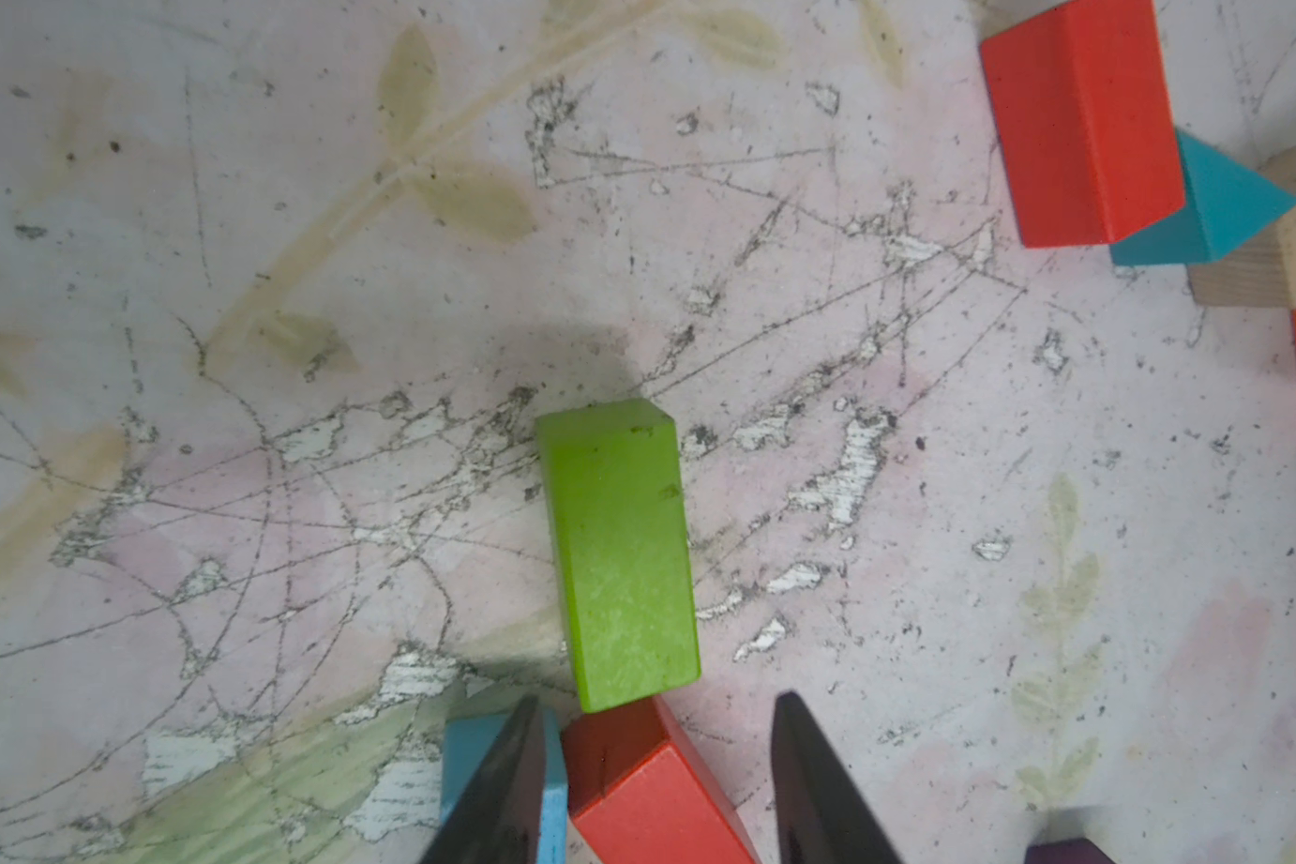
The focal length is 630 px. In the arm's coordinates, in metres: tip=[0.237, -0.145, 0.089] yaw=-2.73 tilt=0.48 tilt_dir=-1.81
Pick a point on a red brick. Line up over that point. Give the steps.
Red brick: at (662, 813)
Spot straight below the gripper: (596, 597)
Gap right in the image ≈ 0.016 m
Gap up in the image ≈ -0.054 m
Image right, in the arm's axes = (cos(yaw), sin(yaw)) = (cos(-2.73), sin(-2.73)) = (-0.916, -0.400)
Image up, in the arm's axes = (-sin(yaw), cos(yaw)) = (0.400, -0.916)
Move = gap right × image right + gap up × image up = 0.016 × (-0.916, -0.400) + (-0.054) × (0.400, -0.916) = (-0.036, 0.043) m
Target = tip + move = (0.237, -0.145) + (-0.036, 0.043) = (0.201, -0.102) m
Distance to move = √((-0.036)² + 0.043²) = 0.056 m
Lined up already (within 0.02 m)? 0.056 ≥ 0.02, so no
